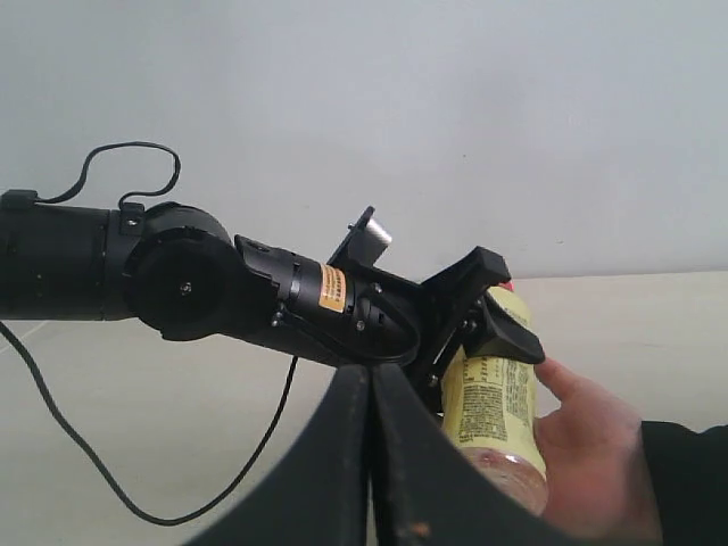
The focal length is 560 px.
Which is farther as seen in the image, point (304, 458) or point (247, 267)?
point (247, 267)

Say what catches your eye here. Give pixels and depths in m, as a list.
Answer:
- bottle (493, 416): 0.278 m

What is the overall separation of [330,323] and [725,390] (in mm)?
341

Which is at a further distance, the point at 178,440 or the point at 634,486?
the point at 178,440

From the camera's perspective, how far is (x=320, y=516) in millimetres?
66

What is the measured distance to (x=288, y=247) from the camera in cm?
77.3

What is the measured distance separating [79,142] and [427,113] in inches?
19.14

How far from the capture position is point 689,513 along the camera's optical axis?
0.252m

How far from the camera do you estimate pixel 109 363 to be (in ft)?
2.372

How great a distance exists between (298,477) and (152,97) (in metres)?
0.726

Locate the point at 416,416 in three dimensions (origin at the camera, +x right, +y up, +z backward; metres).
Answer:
(0.009, -0.027, -0.093)

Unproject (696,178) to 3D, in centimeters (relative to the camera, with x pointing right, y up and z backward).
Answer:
(35.0, 7.8, -59.2)

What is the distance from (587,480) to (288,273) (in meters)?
0.186

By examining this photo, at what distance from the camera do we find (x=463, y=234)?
2.279 feet

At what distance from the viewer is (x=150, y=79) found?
705 millimetres

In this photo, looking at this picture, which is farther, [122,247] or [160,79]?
[160,79]

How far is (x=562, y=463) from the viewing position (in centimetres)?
29.6

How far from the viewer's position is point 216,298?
289 millimetres
